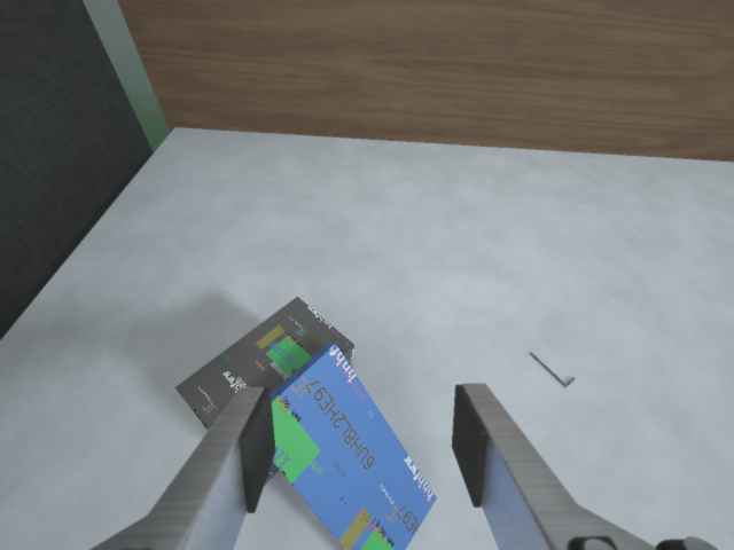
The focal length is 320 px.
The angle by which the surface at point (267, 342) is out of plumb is 90°.
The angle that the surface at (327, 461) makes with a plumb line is 46°.
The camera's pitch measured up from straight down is 41°.
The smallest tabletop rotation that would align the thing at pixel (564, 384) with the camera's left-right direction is 56°.
